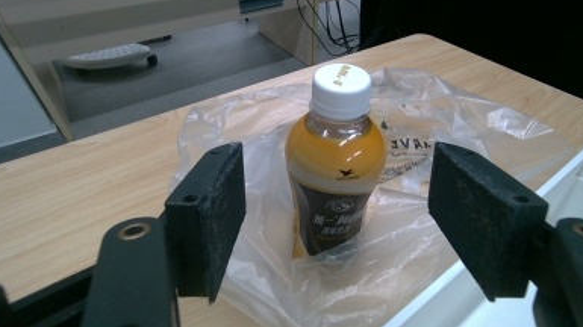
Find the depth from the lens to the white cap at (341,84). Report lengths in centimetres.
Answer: The camera sees the white cap at (341,84) at a depth of 15.9 cm.
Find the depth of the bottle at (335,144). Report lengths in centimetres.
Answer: The camera sees the bottle at (335,144) at a depth of 16.9 cm.
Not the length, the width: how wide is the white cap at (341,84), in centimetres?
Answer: The white cap at (341,84) has a width of 2.8 cm.
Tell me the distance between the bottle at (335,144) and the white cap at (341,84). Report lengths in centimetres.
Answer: distance from the bottle at (335,144) to the white cap at (341,84) is roughly 3.1 cm
